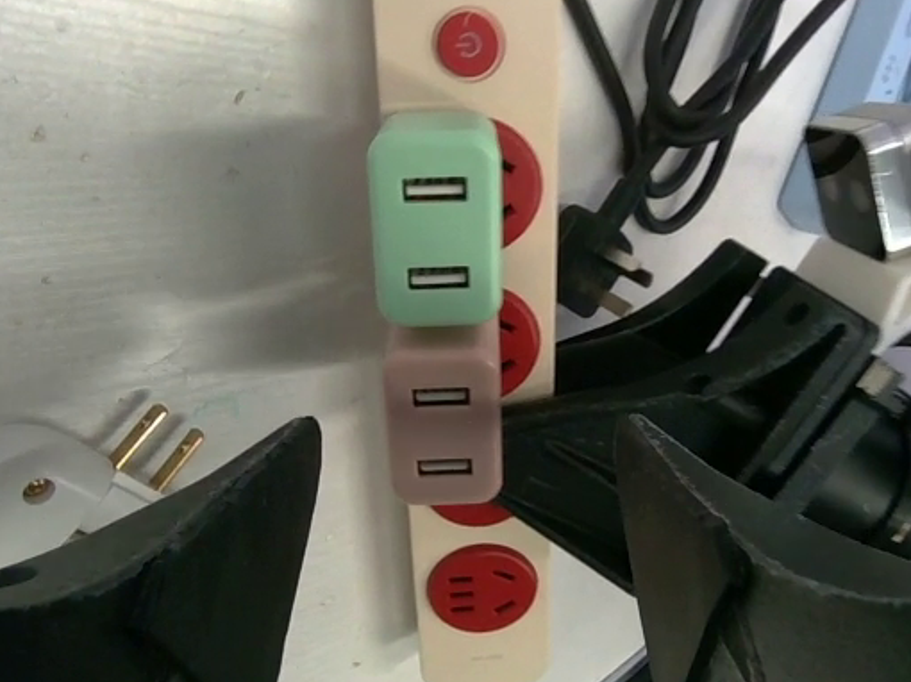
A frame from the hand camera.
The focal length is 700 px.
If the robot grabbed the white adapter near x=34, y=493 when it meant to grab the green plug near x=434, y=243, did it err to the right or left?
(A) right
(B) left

B

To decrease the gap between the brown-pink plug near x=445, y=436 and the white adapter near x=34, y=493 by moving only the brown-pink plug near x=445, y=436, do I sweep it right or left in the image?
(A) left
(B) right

A

